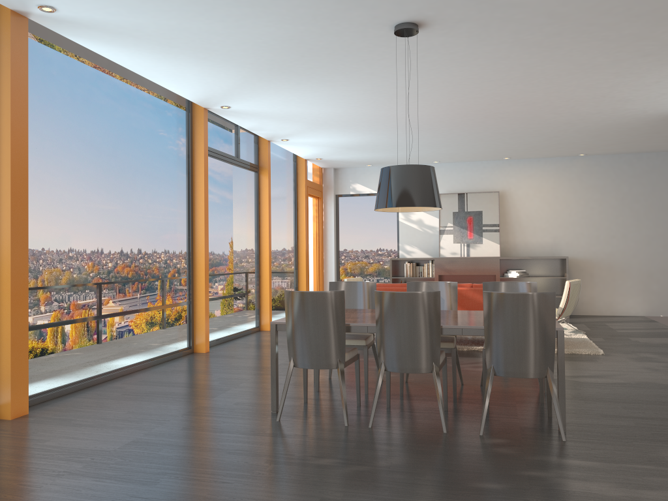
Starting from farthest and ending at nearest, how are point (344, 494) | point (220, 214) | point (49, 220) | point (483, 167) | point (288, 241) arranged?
point (483, 167) → point (288, 241) → point (220, 214) → point (49, 220) → point (344, 494)

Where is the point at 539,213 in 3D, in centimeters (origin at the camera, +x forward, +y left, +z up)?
(1165, -415, 64)

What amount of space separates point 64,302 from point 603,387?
4.96 m

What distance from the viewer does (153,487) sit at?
121 inches

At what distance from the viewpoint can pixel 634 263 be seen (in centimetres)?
1119

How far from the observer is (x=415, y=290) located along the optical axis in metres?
5.53

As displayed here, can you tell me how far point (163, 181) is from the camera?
6855mm

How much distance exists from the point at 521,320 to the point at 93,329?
13.2 ft

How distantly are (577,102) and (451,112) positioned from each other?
1.58 metres

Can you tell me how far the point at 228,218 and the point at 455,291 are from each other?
423cm

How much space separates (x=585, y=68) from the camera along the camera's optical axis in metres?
6.04

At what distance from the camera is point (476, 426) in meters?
4.11

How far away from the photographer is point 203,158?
7427 mm

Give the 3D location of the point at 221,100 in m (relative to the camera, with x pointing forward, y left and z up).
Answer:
(7.10, 1.38, 1.78)

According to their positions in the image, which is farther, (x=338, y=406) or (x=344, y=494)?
(x=338, y=406)

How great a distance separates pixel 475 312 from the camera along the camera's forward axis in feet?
16.6

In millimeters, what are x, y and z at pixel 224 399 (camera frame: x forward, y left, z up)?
(4956, 942, -1320)

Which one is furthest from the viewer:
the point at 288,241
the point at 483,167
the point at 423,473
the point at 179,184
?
the point at 483,167

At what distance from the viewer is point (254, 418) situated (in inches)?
172

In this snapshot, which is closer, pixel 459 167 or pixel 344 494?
pixel 344 494

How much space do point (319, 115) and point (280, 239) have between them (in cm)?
328

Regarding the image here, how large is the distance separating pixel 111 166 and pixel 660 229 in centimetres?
997

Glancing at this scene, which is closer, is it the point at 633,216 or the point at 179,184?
the point at 179,184
